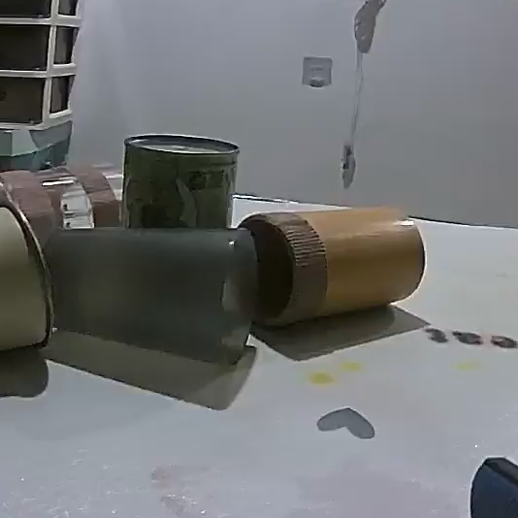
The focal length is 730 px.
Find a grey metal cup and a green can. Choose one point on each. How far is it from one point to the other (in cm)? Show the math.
Grey metal cup: at (149, 289), depth ≈ 36.7 cm
Green can: at (177, 179), depth ≈ 42.7 cm
Offset in the image plane ≈ 6.6 cm
Depth offset = 42.7 − 36.7 = 6.0 cm
Straight-line distance = √(offset in the image plane² + depth offset²) = √(6.6² + 6.0²) = 8.9 cm
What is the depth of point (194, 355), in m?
0.40
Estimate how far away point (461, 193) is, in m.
1.35
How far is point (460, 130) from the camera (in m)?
1.31
